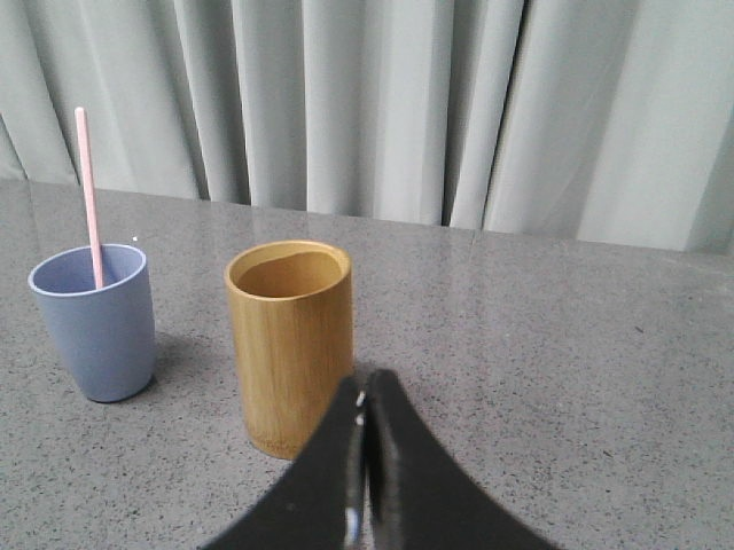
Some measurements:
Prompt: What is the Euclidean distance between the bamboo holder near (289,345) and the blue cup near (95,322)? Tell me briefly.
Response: Just about 149mm.

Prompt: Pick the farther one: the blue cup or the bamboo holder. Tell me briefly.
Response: The blue cup is the more distant one.

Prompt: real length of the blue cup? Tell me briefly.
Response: Estimated 119mm.

